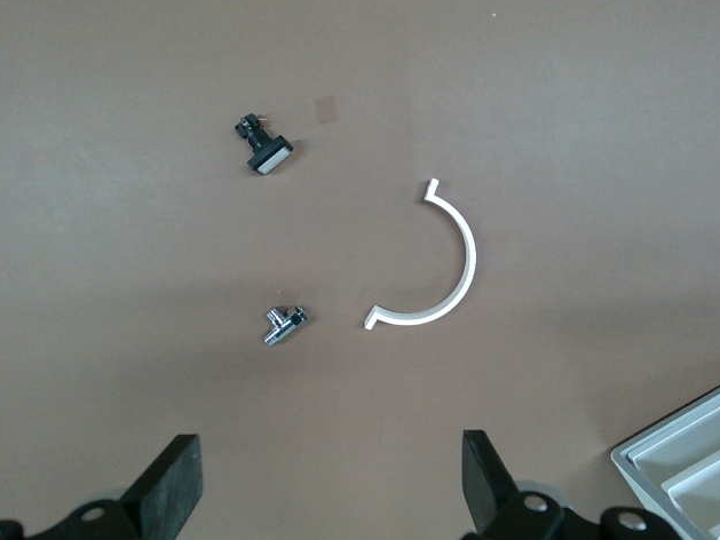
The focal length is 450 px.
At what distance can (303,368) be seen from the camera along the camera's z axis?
56.4cm

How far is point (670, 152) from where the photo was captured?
511 millimetres

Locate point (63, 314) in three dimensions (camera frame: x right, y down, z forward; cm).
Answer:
(-37.8, 5.6, 56.1)

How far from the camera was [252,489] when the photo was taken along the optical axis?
0.593 meters

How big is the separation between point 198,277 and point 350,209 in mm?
206

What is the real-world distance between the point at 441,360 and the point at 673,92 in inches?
16.17

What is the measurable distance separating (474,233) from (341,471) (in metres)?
0.356

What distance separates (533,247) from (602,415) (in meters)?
0.241

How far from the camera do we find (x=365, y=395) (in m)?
0.568

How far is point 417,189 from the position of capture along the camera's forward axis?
20.69 inches

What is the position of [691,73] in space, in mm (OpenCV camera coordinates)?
(374, -221, 498)

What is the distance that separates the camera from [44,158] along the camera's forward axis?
53.1 centimetres

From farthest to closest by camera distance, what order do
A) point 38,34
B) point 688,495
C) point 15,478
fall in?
point 15,478, point 38,34, point 688,495

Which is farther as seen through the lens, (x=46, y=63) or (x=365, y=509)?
(x=365, y=509)

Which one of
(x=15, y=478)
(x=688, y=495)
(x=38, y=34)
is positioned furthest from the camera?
(x=15, y=478)

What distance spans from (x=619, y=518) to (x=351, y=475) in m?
0.542

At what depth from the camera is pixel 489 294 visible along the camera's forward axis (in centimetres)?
54.3

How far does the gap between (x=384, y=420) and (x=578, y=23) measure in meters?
0.523

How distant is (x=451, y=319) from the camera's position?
549 mm

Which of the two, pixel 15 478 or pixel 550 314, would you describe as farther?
pixel 15 478

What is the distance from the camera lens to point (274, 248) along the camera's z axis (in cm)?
54.1

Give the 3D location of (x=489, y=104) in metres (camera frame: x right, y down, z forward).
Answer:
(0.149, -0.190, 0.509)

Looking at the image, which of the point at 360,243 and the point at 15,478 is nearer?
the point at 360,243
